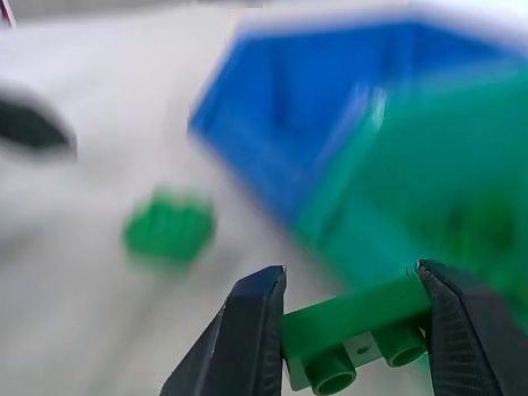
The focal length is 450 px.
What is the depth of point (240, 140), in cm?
23.5
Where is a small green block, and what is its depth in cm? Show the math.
Pixel: (172, 228)
Edge pixels: (131, 218), (212, 235)
Span in the image = √((212 - 131)² + (235 - 218)²) = 83 px
Actual span ≈ 3.9 cm
Depth = focal length · actual span / span in the image = 450 · 3.9 / 83 = 21.1 cm
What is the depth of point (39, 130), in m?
0.206
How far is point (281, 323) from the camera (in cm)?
8.5
